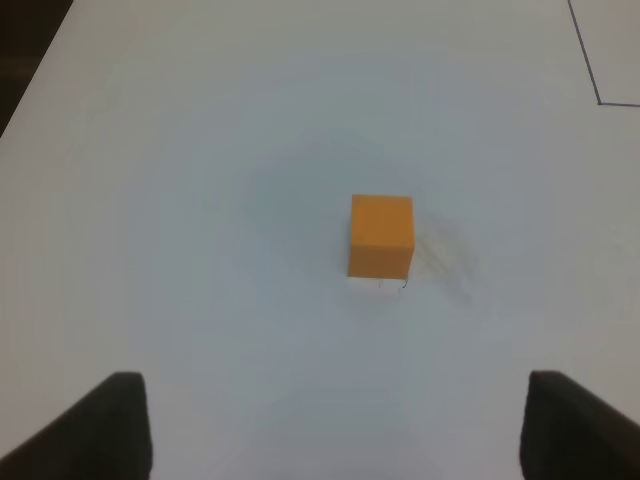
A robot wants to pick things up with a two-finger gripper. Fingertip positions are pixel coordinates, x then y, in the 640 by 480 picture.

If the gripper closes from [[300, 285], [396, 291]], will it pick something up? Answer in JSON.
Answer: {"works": false, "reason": "slips"}

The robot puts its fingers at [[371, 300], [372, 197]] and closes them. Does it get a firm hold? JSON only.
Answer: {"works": true}

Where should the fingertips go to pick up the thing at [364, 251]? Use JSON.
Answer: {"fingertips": [[331, 244], [422, 248]]}

